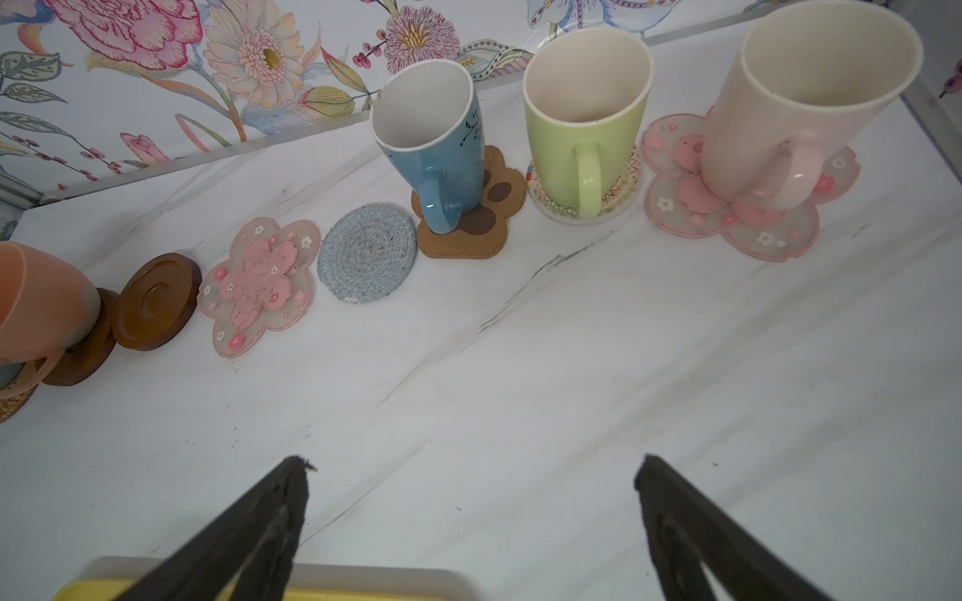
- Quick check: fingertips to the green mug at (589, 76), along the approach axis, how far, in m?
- The green mug at (589, 76) is 0.229 m ahead.
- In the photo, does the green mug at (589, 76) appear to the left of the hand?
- No
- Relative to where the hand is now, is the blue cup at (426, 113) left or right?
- Pretty sure it's left.
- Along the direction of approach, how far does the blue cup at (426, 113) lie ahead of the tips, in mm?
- Approx. 251 mm.
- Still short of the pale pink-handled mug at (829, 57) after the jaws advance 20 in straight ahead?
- No
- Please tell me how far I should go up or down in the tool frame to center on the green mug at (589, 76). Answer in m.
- The gripper should go 0.105 m up.
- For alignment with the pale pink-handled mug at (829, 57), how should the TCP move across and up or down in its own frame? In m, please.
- You'd move 0.233 m right and 0.112 m up.
